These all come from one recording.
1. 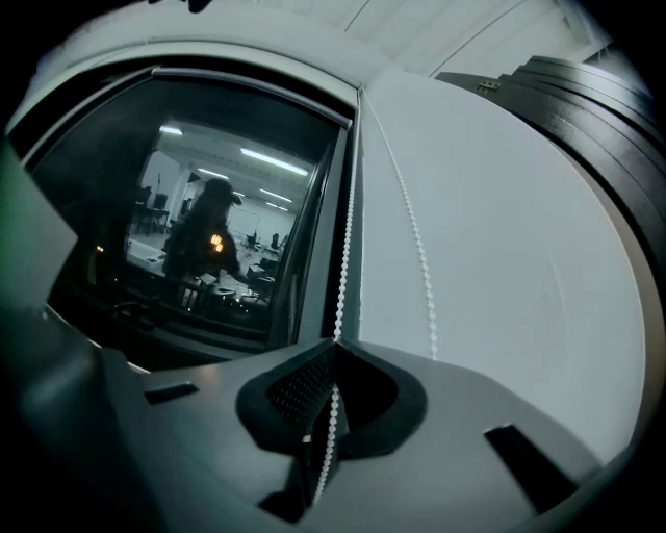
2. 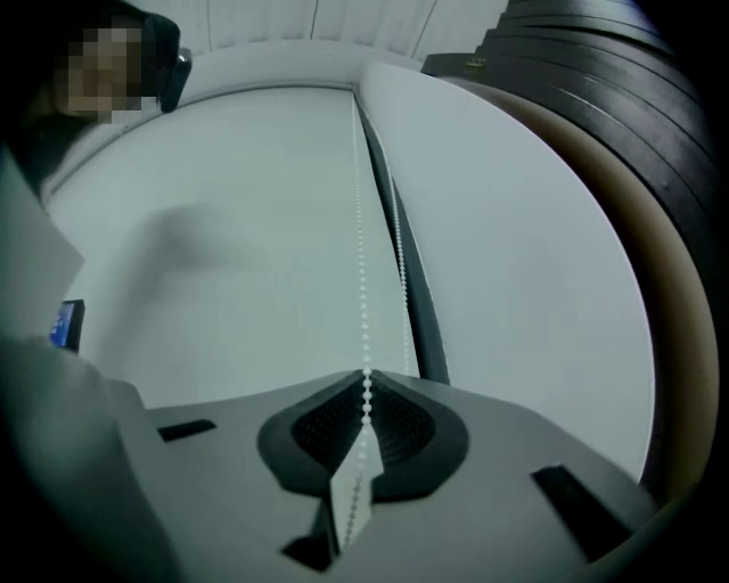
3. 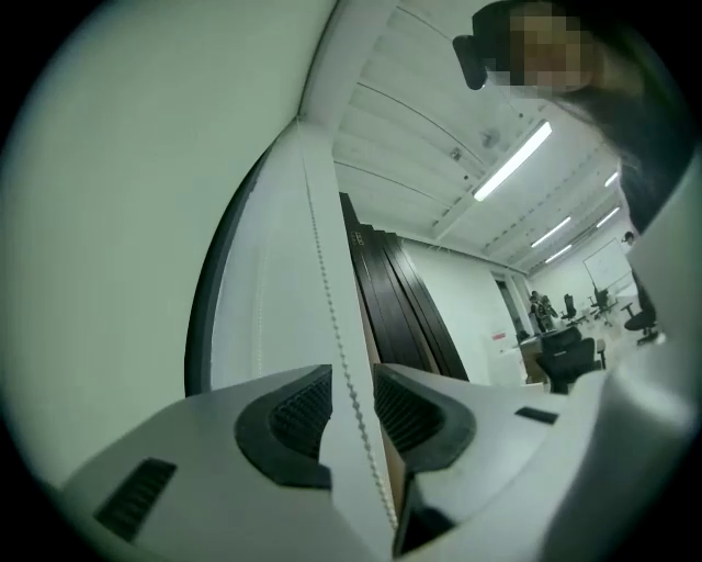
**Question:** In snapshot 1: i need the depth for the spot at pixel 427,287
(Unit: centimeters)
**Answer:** I'd estimate 14.1 cm.

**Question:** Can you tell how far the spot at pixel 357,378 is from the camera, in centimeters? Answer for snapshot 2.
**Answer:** About 9.4 cm from the camera.

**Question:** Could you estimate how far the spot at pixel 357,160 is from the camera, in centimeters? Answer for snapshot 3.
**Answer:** I'd say 153.0 cm.

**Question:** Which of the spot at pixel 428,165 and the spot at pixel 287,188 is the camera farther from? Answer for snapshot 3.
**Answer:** The spot at pixel 428,165 is deeper.

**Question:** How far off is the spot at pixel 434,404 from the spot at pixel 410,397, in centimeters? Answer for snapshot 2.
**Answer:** 1.1 cm or so.

